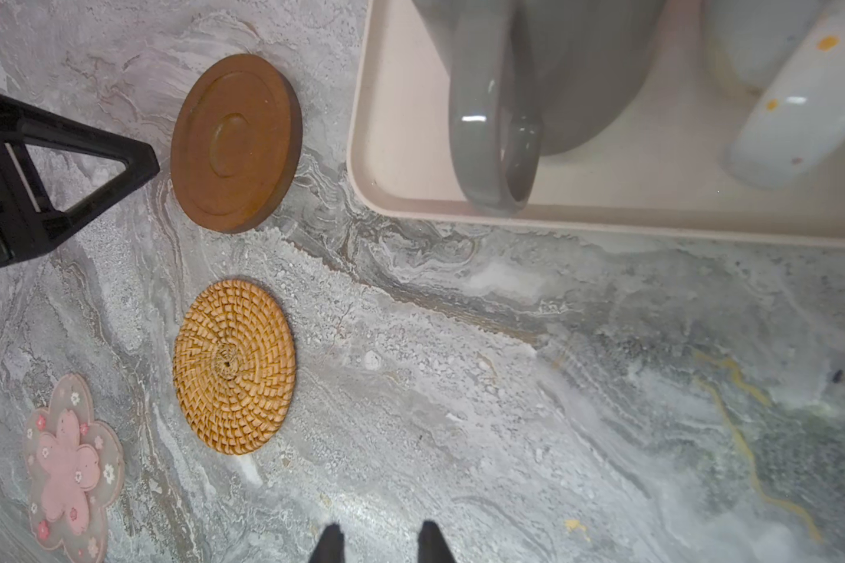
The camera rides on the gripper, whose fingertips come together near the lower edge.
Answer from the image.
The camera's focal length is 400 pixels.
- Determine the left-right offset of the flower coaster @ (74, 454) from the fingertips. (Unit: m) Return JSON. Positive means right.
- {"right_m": -0.262}
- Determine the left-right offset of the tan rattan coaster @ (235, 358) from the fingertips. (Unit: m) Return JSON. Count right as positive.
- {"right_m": -0.092}
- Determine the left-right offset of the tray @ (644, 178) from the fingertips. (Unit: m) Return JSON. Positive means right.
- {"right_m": 0.113}
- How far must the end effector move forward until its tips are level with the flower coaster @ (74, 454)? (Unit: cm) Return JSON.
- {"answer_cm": 20.2}
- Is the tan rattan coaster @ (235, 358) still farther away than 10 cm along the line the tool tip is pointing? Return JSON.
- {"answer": true}
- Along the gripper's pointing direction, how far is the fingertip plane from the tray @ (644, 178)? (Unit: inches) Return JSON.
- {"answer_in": 4.3}
